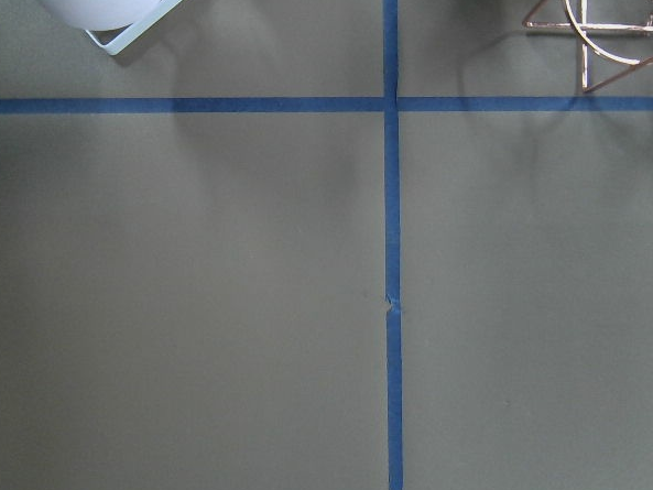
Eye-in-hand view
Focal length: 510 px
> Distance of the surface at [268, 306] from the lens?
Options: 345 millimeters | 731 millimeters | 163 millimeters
345 millimeters
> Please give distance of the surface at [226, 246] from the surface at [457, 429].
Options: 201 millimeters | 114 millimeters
201 millimeters
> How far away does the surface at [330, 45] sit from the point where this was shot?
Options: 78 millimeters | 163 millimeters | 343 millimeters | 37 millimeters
343 millimeters
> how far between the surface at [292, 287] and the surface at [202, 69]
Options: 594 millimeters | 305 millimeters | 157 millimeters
157 millimeters
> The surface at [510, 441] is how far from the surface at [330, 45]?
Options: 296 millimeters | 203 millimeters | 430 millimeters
296 millimeters
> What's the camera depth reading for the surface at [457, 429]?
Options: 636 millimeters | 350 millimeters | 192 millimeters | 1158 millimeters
350 millimeters
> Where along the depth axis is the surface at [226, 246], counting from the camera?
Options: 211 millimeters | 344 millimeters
344 millimeters
